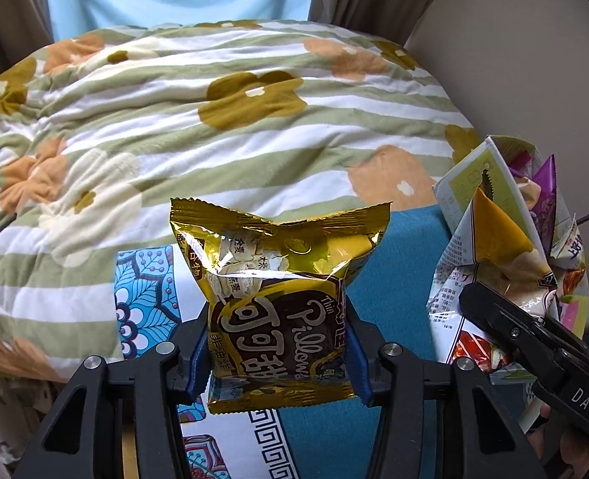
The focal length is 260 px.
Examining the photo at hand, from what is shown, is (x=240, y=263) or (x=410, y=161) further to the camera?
(x=410, y=161)

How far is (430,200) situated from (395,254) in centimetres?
37.2

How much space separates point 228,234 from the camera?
0.094 m

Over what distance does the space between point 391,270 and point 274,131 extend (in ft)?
1.269

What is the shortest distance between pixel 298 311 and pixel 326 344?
2.0cm

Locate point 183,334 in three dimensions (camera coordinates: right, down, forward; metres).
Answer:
(-0.039, 0.034, 0.082)

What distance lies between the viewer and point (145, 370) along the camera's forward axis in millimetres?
60

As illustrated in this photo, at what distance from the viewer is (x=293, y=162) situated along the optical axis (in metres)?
0.497

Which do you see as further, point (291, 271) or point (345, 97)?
point (345, 97)

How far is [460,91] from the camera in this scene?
842 mm

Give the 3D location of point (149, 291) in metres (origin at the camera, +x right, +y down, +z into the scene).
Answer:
(-0.135, 0.049, 0.211)

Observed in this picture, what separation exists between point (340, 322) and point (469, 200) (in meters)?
0.269

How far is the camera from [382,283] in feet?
0.874

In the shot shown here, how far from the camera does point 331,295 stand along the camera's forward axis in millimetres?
89

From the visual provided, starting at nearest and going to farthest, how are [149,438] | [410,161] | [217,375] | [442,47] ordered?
[149,438], [217,375], [410,161], [442,47]

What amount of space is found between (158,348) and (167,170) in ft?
1.533

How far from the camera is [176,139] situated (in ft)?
1.571

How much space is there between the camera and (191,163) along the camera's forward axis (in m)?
0.468

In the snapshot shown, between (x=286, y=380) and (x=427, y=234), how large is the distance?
0.279 metres

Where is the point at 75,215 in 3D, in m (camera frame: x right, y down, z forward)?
(-0.447, -0.048, 0.385)

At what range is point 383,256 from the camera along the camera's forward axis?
10.98 inches

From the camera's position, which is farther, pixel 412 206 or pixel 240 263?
pixel 412 206

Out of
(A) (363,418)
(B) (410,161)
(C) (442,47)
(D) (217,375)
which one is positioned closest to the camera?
(D) (217,375)
